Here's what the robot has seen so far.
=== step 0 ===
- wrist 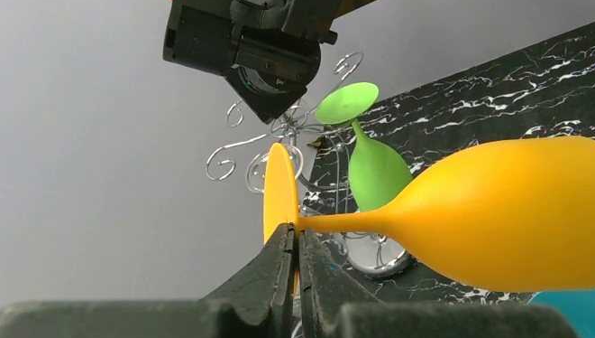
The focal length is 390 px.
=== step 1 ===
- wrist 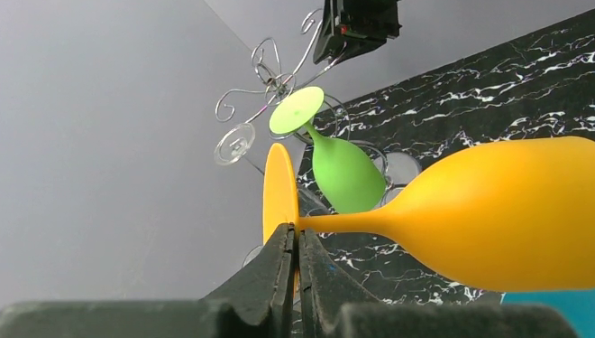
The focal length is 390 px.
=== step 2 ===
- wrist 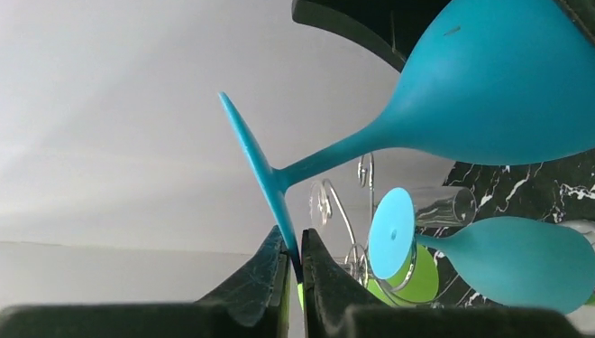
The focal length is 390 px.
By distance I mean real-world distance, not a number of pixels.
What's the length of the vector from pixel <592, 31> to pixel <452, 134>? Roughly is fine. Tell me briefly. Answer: The straight-line distance between pixel <592, 31> and pixel <452, 134> is 2 in.
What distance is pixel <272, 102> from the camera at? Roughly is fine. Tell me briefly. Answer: The photo places pixel <272, 102> at a depth of 24 in.
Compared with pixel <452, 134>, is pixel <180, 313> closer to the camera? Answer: Yes
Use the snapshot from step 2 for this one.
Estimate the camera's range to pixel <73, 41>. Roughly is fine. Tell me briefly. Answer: Pixel <73, 41> sits 20 in from the camera.
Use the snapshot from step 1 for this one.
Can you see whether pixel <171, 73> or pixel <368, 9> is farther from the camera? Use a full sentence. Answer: Of pixel <171, 73> and pixel <368, 9>, the more remote from the camera is pixel <171, 73>.
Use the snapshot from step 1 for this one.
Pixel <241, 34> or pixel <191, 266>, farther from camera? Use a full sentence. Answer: In terms of distance to the camera, between pixel <241, 34> and pixel <191, 266> the larger belongs to pixel <241, 34>.
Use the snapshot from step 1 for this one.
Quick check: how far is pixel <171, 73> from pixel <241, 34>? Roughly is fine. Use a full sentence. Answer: Pixel <241, 34> lies at a distance from pixel <171, 73> of about 9 in.
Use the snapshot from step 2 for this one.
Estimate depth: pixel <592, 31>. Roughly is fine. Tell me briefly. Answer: The scene depth at pixel <592, 31> is 5 in.
